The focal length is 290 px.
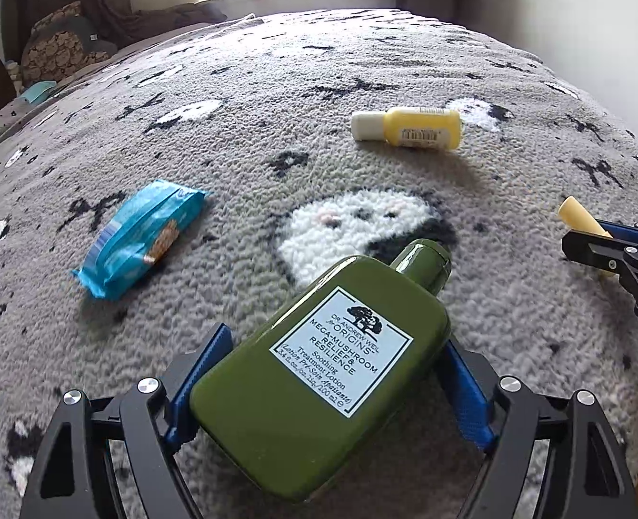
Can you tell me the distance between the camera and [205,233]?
161 millimetres

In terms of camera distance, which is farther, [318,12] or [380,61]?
[318,12]

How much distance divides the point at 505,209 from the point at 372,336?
142mm

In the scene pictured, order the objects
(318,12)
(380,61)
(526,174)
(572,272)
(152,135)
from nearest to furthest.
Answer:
(572,272) → (526,174) → (152,135) → (380,61) → (318,12)

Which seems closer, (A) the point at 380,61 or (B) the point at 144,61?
(A) the point at 380,61

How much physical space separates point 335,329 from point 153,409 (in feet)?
0.20

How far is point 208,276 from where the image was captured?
0.461ft

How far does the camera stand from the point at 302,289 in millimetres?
136

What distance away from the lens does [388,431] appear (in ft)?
0.31

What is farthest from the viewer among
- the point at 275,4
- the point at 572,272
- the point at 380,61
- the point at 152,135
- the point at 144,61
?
the point at 275,4

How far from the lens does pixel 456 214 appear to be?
0.523 feet

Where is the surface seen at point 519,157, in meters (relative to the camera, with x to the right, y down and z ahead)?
(0.170, -0.086, 0.196)

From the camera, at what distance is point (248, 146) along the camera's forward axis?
0.710ft

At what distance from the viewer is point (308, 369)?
7.7 cm

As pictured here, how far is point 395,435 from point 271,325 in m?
0.06

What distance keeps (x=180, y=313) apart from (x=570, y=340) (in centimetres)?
19.5

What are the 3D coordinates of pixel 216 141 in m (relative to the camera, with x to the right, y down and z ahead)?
(-0.088, -0.099, 0.225)

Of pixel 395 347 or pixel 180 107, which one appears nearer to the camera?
pixel 395 347

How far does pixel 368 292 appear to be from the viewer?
3.63 inches

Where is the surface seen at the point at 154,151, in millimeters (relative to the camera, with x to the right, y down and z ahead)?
(-154, -98, 230)

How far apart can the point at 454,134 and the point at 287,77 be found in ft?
0.74

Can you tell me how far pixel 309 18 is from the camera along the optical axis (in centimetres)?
72.9

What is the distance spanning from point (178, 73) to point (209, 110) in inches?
8.92
